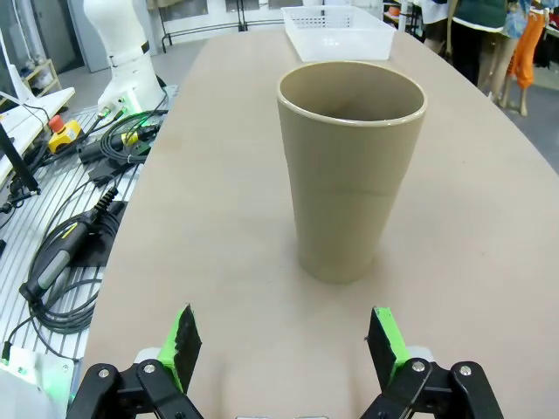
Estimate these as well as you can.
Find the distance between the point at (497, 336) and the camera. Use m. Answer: Somewhere near 0.211 meters.
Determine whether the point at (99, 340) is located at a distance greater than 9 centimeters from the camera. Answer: Yes
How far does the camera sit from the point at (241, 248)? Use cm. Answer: It's roughly 29.1 centimeters from the lens.
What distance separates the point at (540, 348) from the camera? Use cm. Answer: It's roughly 19.5 centimeters from the lens.
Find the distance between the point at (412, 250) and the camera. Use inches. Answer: It's about 10.9 inches away.
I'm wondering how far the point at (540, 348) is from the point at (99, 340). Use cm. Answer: Somewhere around 38.9 centimeters.
